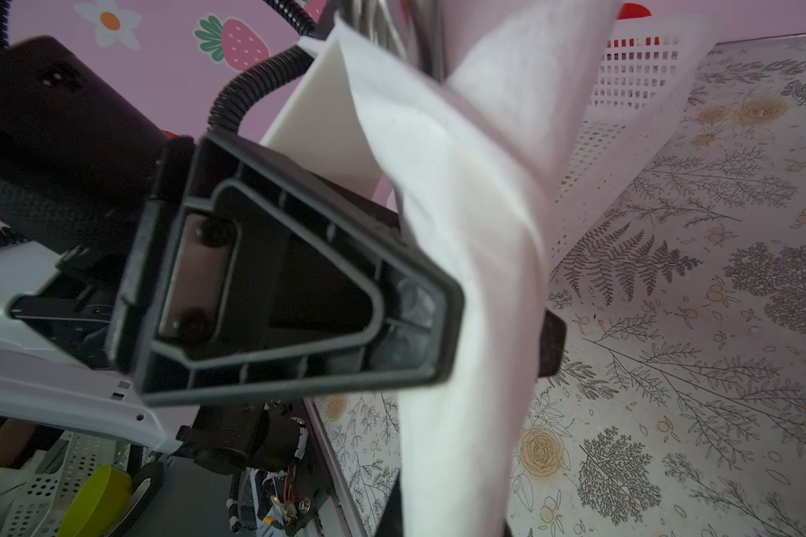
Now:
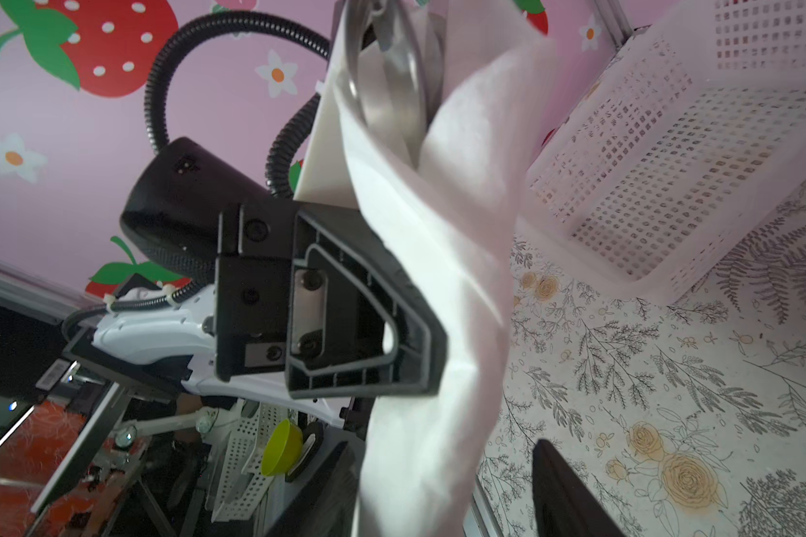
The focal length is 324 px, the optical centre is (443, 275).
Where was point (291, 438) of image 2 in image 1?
[111, 488]
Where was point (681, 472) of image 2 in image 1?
[535, 445]
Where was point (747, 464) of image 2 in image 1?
[585, 427]
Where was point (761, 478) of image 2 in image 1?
[594, 438]
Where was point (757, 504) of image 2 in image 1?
[591, 461]
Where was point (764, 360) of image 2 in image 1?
[597, 336]
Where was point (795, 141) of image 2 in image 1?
[610, 150]
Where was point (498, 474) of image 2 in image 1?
[371, 482]
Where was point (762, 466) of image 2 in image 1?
[595, 427]
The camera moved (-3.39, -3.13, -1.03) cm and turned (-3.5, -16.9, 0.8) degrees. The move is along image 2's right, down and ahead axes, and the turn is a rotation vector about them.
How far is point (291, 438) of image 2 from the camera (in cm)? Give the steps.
In image 1: (111, 488)
Lens distortion: small, but non-square pixels can throw off triangulation
Depth ≈ 70.6 cm
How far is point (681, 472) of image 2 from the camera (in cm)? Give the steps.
In image 1: (535, 445)
Lens distortion: small, but non-square pixels can throw off triangulation
Depth ≈ 27.5 cm
